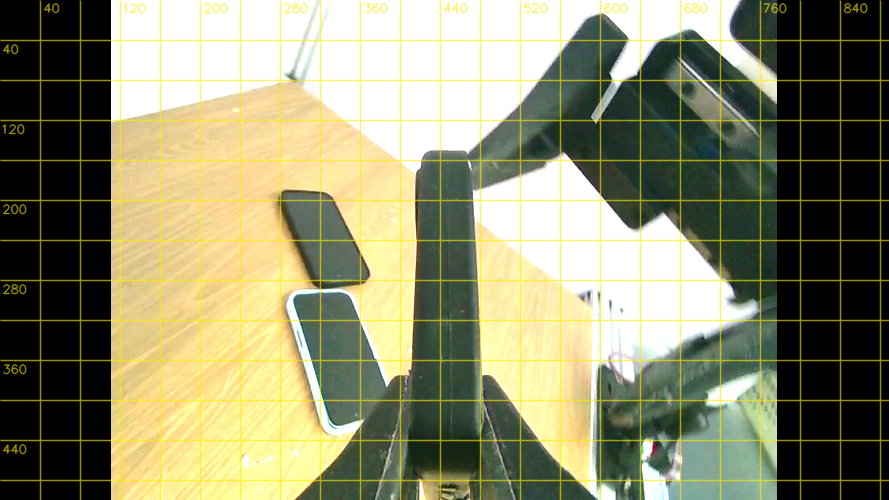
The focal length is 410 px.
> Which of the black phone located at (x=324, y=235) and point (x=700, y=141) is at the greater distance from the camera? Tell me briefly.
That's the black phone located at (x=324, y=235).
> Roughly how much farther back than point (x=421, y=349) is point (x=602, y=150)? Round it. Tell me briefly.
4 inches.
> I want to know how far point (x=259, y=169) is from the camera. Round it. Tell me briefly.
21 inches.
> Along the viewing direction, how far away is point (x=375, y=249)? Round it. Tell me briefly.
Somewhere near 22 inches.
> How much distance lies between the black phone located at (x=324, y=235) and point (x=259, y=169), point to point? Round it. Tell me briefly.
I get 5 inches.
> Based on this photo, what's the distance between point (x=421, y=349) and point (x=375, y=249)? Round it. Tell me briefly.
roughly 19 inches
